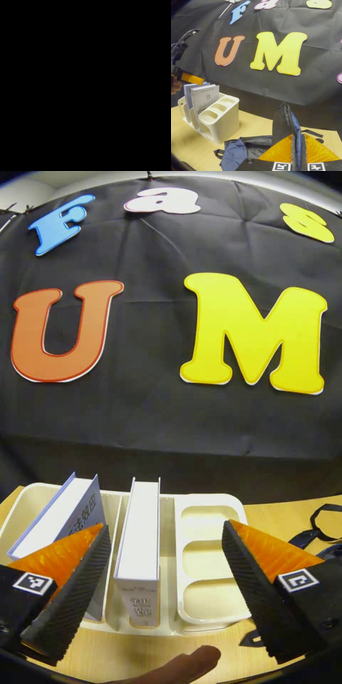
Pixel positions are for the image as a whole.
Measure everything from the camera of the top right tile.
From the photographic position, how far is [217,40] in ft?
3.282

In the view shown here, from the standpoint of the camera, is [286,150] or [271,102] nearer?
[286,150]

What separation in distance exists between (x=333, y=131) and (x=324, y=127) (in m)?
0.083

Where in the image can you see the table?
(185, 142)

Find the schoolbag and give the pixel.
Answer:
(285, 122)

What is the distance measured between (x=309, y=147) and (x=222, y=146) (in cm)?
46.7

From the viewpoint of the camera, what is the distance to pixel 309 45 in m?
0.530

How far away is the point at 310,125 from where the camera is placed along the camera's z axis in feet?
1.895

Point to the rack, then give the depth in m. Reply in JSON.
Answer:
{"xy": [219, 121], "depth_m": 0.414}

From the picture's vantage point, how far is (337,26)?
42.7 cm

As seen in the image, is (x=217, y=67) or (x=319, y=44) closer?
(x=319, y=44)

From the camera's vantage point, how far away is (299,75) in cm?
56.5

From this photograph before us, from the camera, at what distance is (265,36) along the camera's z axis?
2.284 ft

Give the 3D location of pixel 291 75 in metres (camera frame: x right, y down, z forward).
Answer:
(0.199, -0.070, 0.594)

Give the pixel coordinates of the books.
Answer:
(204, 98)

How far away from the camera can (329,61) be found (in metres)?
0.459

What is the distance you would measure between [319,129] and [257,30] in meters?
0.926

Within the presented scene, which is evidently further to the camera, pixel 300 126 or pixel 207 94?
pixel 300 126

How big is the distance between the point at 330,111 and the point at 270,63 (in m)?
0.503

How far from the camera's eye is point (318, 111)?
0.525 m

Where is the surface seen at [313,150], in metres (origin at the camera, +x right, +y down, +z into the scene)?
(0.050, 0.073, 0.076)
